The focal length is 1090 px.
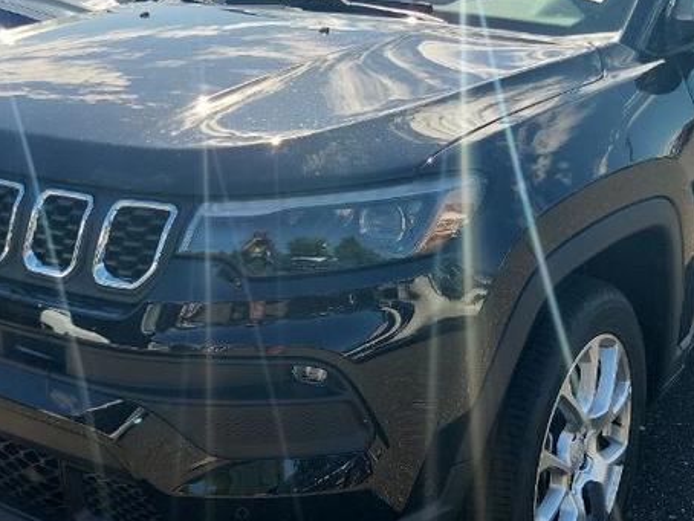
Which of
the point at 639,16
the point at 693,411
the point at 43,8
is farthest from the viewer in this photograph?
the point at 43,8

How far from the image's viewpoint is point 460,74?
232 centimetres

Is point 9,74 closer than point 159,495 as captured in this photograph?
No

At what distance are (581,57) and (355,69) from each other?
0.55m

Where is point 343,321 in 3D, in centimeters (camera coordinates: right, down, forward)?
(-1, 10, 188)

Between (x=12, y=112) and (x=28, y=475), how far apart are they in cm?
72

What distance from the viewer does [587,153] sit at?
91.7 inches

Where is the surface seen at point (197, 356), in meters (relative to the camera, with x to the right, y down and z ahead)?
(-0.26, 0.16, 1.86)

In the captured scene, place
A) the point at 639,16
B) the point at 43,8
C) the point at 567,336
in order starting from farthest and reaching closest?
the point at 43,8
the point at 639,16
the point at 567,336

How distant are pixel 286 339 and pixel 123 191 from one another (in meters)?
0.39

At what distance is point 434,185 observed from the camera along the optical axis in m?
1.96

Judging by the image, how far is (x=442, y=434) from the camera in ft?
6.51

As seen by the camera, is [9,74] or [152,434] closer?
[152,434]

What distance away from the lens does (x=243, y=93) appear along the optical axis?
7.19ft

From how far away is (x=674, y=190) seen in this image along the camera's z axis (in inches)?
106

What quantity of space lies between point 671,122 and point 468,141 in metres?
0.85

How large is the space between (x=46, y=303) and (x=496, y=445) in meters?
0.92

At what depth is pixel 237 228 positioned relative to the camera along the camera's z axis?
6.14ft

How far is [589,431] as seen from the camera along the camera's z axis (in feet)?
8.43

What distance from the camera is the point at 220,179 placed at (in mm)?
1893

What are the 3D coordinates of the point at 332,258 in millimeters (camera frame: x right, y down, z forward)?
(-26, -3, 1891)

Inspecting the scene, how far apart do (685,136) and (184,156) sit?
55.3 inches

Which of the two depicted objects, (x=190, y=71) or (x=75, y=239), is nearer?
(x=75, y=239)
